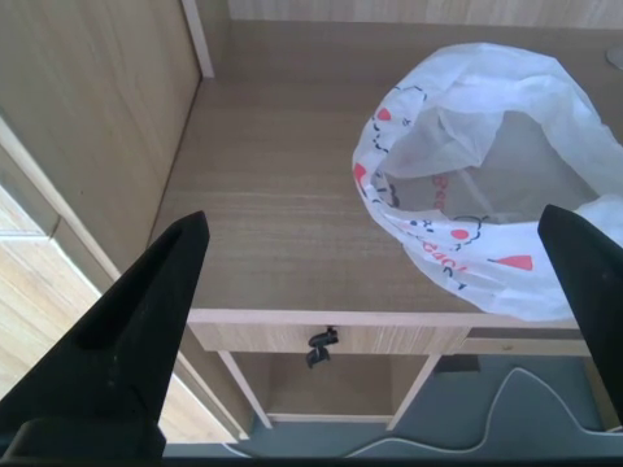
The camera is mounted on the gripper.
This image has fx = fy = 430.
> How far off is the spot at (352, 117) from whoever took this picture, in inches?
The camera is 20.7 inches from the spot at (352, 117).
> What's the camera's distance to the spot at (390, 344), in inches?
Somewhere near 17.9 inches.
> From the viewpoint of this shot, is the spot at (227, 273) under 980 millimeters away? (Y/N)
Y.
